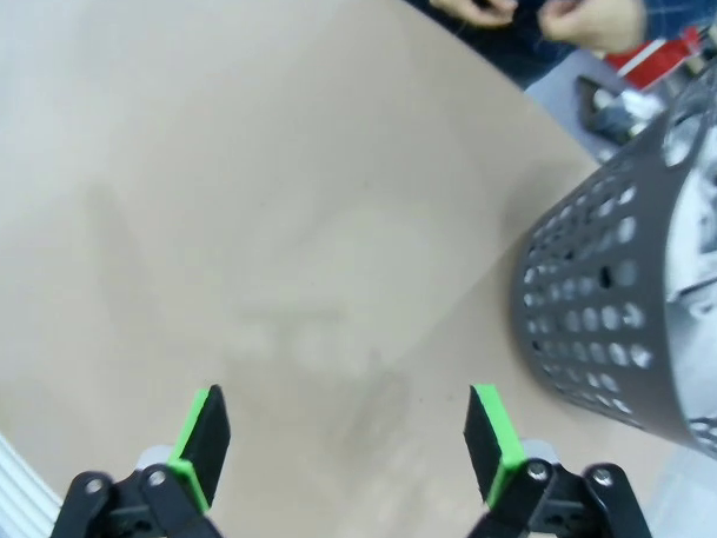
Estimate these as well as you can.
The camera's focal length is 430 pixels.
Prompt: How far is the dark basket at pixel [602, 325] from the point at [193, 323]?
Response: 28.8 centimetres

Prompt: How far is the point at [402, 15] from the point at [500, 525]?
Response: 45.9 centimetres

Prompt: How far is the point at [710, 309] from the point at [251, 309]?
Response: 30.3 centimetres

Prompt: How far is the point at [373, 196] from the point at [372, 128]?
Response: 6.4 centimetres

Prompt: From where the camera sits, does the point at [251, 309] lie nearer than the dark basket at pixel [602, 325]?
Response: no

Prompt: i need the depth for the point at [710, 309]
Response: 14.7 centimetres

